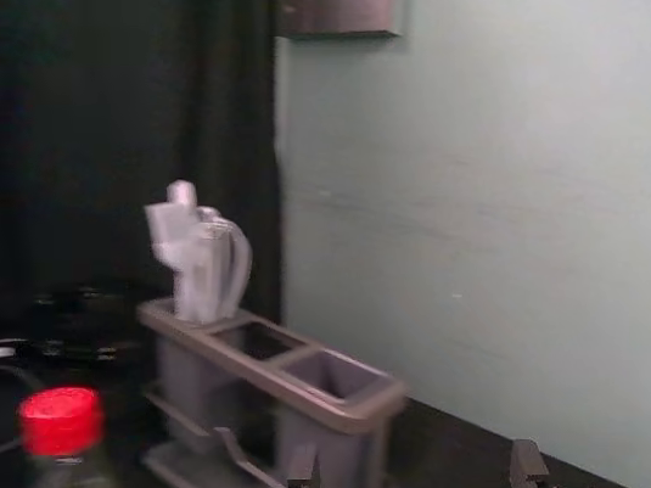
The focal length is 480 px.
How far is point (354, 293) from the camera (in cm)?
99.9
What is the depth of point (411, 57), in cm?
81.9
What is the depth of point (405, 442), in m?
0.521
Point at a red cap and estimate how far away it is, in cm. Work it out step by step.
Pixel: (62, 416)
Edges: (56, 388), (67, 454)
Span in pixels = √((67 - 56)² + (454 - 388)²) = 67 px
Actual span ≈ 3.5 cm
Depth = focal length × actual span / span in pixels = 480 × 3.5 / 67 = 25.1 cm
